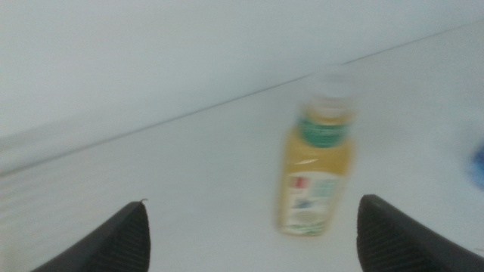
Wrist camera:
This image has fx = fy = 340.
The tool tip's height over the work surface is 0.262 m.
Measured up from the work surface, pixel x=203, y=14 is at 0.154 m.
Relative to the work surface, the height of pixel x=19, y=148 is 0.030 m.
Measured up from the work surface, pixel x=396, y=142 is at 0.000 m.
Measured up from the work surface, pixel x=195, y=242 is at 0.000 m.
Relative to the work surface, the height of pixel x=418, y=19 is 0.048 m.
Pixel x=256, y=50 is 0.080 m above the work surface.
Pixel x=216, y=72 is 0.060 m above the work surface.
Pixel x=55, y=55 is 0.147 m above the work surface.
